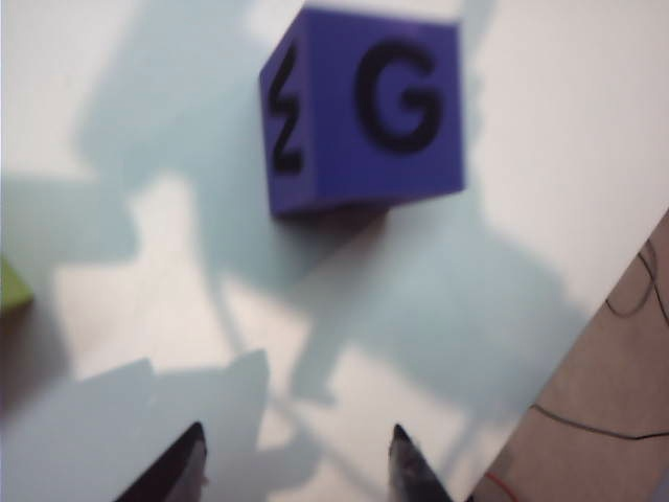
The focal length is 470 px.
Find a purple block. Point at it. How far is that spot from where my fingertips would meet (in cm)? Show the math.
Where the fingertips would meet: pixel (297, 442), depth ≈ 9.5 cm
Purple block: pixel (361, 89), depth ≈ 13.3 cm
Forward = object depth - fingertip depth = 13.3 - 9.5 = 3.8 cm
Right of the fingertips ≈ 1.4 cm
Down from the fingertips ≈ -8.3 cm
Straight-line distance = √(forward² + right² + down²) = √(3.8² + 1.4² + (-8.3)²) = 9.2 cm
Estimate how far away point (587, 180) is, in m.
0.24
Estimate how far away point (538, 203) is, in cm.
22.6
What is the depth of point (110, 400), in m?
0.15
